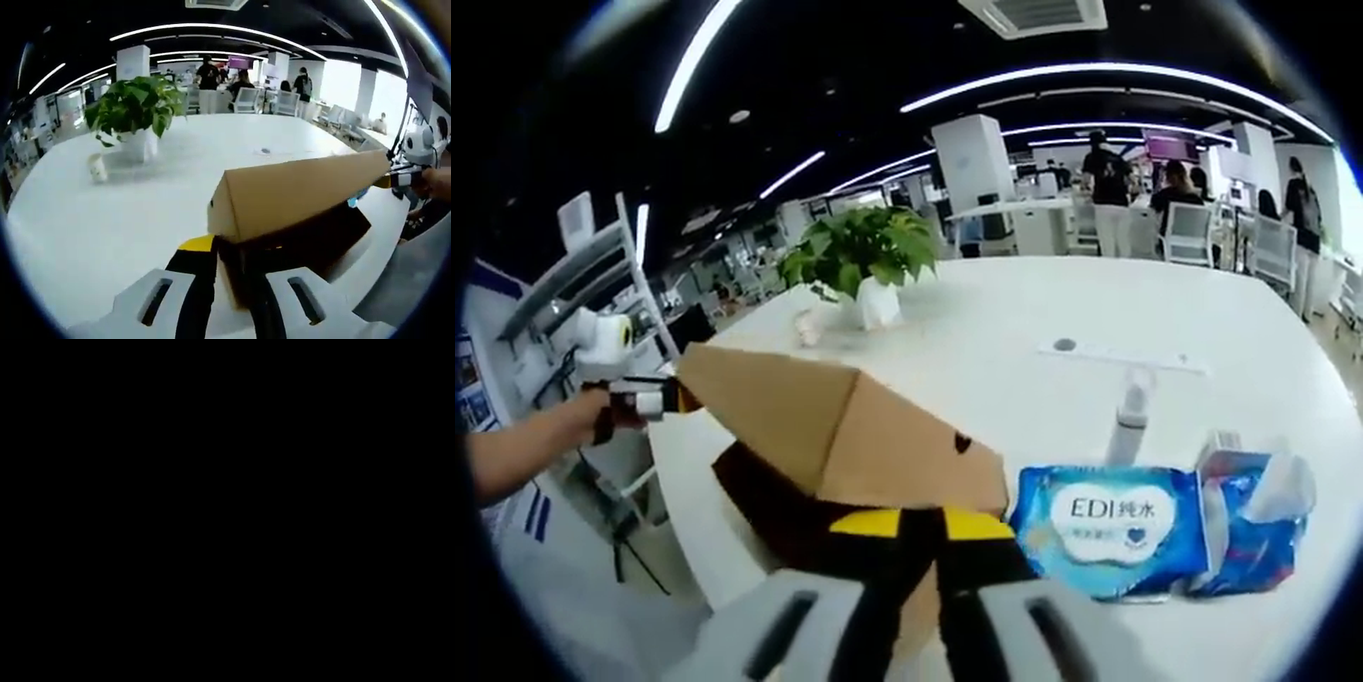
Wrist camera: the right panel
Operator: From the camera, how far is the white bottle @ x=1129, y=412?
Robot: 20 cm
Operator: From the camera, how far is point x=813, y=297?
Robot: 128 cm
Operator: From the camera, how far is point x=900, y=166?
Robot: 539 cm
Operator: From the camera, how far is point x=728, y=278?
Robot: 523 cm
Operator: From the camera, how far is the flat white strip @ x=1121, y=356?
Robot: 40 cm
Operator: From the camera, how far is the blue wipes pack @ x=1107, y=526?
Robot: 18 cm
